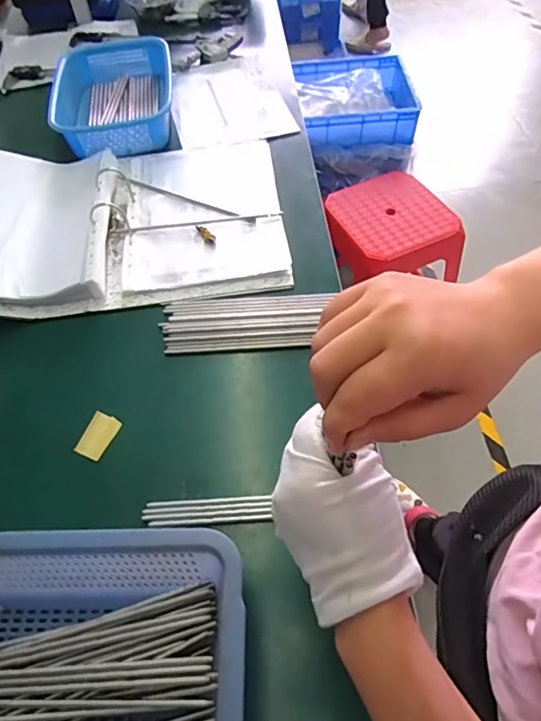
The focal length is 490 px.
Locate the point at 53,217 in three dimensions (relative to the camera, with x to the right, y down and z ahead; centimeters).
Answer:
(-32.4, -21.3, 72.8)

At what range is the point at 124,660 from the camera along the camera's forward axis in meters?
0.40

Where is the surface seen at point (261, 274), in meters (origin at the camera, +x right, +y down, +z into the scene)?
(-0.013, -0.117, 0.664)

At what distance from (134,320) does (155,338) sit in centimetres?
4.3

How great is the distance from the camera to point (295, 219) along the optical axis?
722 millimetres

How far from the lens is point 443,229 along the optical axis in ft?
3.65

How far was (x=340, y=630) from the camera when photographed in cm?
26.0

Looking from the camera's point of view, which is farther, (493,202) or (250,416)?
(493,202)

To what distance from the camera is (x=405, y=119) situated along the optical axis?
48.69 inches

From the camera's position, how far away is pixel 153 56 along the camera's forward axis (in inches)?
36.25

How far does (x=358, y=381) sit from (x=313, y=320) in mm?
400

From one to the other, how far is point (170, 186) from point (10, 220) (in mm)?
239

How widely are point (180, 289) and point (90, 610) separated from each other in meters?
0.39

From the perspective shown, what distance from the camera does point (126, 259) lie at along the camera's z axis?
2.255 feet

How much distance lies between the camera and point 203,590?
42.9 cm

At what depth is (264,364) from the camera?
0.60 meters

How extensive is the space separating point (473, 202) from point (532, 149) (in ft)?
1.13

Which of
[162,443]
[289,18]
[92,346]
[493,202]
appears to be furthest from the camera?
[289,18]

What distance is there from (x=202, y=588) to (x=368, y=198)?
987mm

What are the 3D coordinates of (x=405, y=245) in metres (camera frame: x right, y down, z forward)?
(0.298, -0.254, 1.084)

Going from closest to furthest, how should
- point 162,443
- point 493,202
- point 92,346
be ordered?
1. point 162,443
2. point 92,346
3. point 493,202

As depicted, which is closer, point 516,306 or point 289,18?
point 516,306

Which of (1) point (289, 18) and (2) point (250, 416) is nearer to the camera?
(2) point (250, 416)
